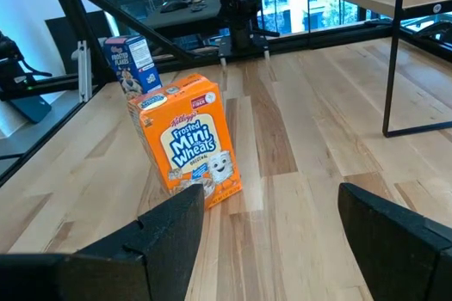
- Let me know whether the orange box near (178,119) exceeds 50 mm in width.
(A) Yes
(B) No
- A
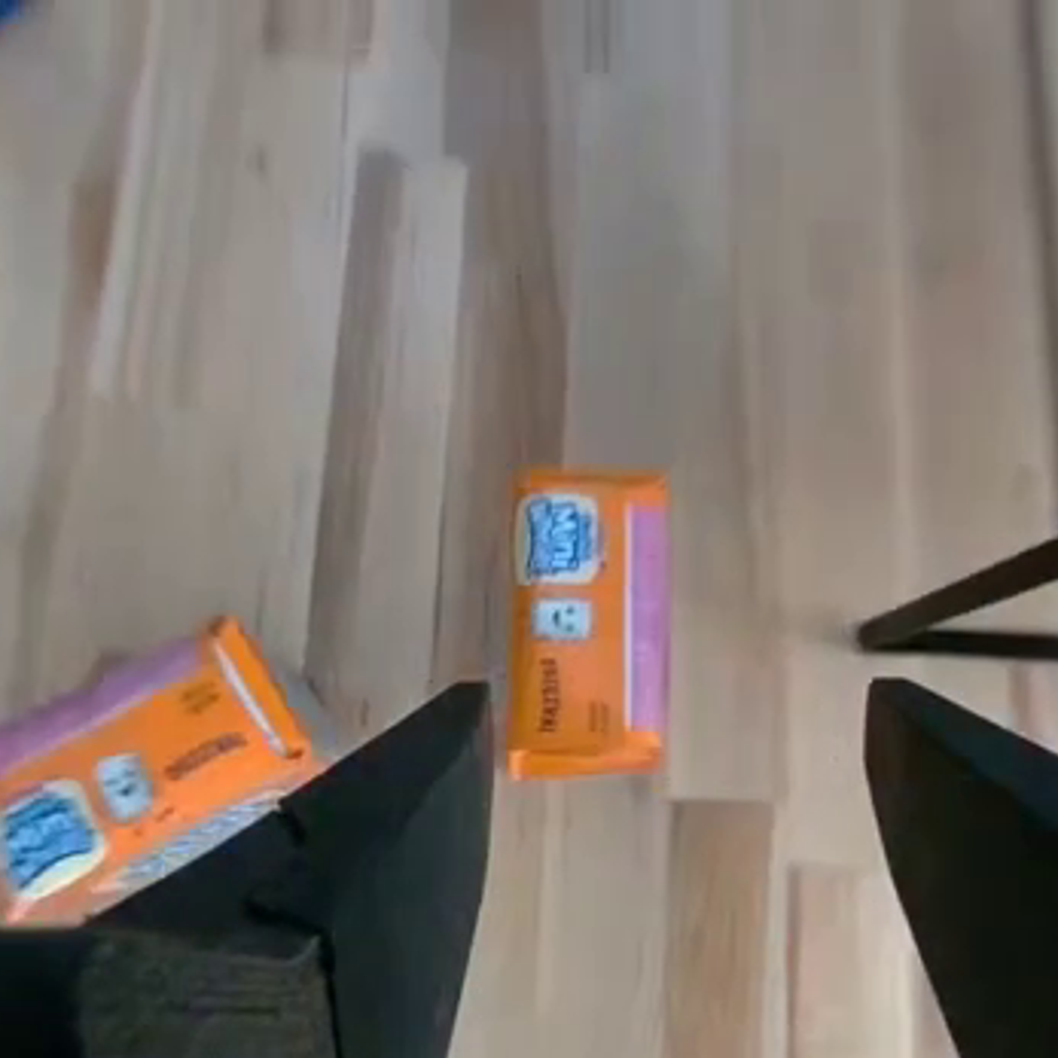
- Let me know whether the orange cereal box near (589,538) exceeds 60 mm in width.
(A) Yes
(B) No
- B
